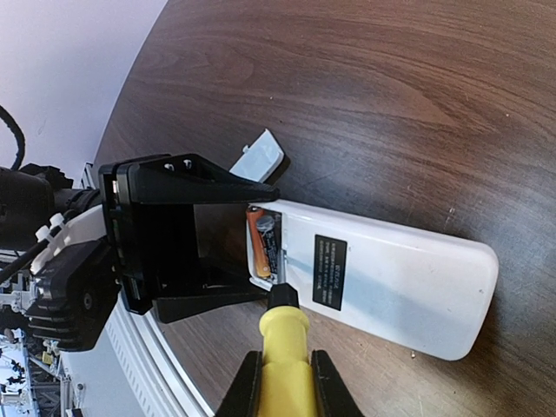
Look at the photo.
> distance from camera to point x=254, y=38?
0.257m
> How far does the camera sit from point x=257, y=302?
0.197m
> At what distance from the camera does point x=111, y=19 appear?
0.460m
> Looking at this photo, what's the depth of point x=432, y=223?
0.135m
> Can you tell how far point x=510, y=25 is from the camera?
0.114m
